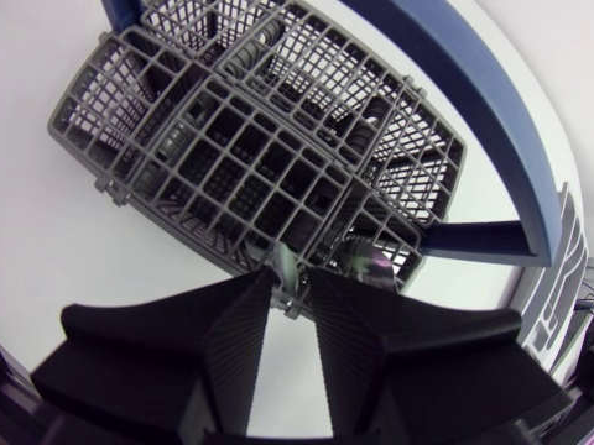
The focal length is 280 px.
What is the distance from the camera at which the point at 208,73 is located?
11.4cm

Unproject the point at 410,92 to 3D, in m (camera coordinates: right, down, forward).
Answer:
(0.070, -0.078, 0.148)

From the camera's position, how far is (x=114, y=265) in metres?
0.215

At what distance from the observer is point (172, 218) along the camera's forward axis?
123mm

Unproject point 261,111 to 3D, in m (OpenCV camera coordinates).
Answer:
(-0.016, -0.051, 0.123)

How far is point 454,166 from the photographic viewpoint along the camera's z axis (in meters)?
0.158

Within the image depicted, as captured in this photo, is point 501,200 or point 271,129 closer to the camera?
point 271,129

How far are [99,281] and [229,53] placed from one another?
22.7 centimetres

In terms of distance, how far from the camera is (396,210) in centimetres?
14.5

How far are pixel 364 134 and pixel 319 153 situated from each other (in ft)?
0.111

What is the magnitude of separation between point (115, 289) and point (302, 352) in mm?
193

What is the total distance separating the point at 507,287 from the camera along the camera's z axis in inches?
14.10

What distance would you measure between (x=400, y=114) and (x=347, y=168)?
51 mm

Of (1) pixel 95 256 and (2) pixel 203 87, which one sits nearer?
(2) pixel 203 87

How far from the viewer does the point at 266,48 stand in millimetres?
124

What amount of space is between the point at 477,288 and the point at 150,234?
40.9cm

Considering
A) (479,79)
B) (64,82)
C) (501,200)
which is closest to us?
(479,79)

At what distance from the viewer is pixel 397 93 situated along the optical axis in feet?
0.482

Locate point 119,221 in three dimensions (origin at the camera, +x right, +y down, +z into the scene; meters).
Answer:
(-0.158, 0.002, 0.215)

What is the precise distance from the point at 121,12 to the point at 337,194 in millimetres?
145

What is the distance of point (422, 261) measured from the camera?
0.155 metres

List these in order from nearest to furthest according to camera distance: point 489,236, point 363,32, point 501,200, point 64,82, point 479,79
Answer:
point 479,79
point 489,236
point 64,82
point 363,32
point 501,200

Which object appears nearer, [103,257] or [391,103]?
[391,103]
